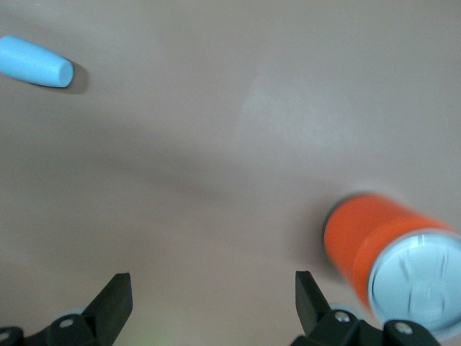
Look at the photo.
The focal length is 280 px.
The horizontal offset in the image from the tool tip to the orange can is 24.6cm to the right.
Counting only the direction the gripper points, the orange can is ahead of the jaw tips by 21.5cm.
